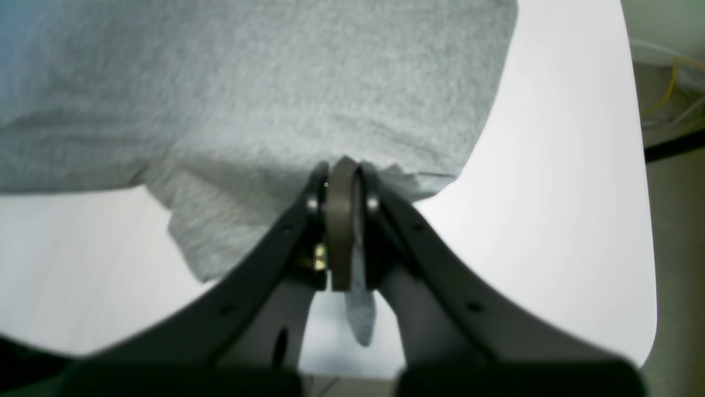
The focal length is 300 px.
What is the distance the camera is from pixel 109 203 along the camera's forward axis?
0.736 feet

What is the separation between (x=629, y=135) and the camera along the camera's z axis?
0.764 feet

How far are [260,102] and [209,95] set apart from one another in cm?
4.0

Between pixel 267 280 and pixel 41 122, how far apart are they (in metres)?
0.26

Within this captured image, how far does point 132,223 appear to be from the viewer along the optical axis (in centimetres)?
22.2

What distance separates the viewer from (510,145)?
0.760ft

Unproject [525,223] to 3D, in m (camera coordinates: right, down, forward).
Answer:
(0.128, 0.017, 0.221)

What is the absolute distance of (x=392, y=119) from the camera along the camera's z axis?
22.4 cm

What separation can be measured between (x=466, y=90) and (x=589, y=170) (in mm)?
111

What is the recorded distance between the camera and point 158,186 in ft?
0.68

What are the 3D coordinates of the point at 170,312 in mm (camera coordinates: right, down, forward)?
(-126, 79, 210)

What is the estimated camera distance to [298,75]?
24.1cm

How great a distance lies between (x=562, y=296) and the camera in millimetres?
211

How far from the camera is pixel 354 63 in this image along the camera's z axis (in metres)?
0.24

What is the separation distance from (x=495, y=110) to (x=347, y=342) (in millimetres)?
207

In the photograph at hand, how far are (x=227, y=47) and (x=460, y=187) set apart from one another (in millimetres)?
216

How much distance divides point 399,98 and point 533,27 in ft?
0.44

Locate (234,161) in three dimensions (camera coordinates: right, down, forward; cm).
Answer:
(-7.7, -2.5, 20.2)
